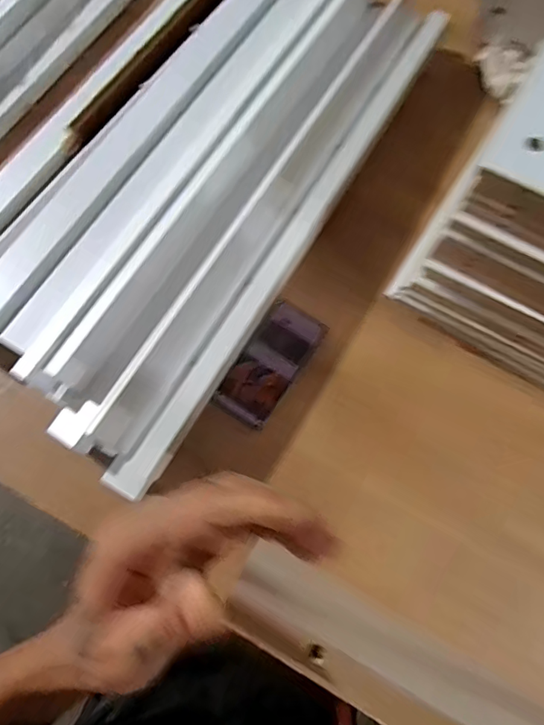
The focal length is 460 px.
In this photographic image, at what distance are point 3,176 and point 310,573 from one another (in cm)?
67.6

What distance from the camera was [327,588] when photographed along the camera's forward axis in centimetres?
50.8

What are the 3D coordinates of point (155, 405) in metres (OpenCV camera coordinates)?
(-0.132, 0.048, 0.526)

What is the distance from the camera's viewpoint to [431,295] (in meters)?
0.550

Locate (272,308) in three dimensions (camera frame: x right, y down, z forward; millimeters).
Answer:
(1, -72, 616)

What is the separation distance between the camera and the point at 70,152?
68.5 cm

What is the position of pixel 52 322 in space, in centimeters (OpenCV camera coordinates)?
(-24.8, -4.5, 52.3)

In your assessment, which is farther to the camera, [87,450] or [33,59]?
[33,59]

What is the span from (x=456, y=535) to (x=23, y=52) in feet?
3.048

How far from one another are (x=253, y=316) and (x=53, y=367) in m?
0.231

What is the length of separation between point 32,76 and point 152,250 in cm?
43.6

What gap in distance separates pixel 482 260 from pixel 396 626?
38.5cm

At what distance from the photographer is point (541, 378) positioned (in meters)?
0.560

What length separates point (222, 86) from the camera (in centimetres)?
64.8

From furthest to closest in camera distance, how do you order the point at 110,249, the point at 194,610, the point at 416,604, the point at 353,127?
the point at 353,127, the point at 110,249, the point at 416,604, the point at 194,610

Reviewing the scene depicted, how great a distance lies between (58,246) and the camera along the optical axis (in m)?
0.581

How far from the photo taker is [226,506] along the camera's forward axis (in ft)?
0.623

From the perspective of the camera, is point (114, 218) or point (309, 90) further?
point (309, 90)

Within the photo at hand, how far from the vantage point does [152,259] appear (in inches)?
22.16

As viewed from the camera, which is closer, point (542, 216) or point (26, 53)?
point (542, 216)

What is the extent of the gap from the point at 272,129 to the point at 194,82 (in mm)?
140

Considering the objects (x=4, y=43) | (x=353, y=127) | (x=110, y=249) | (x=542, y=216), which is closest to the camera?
(x=542, y=216)

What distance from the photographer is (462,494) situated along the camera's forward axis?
19.85 inches
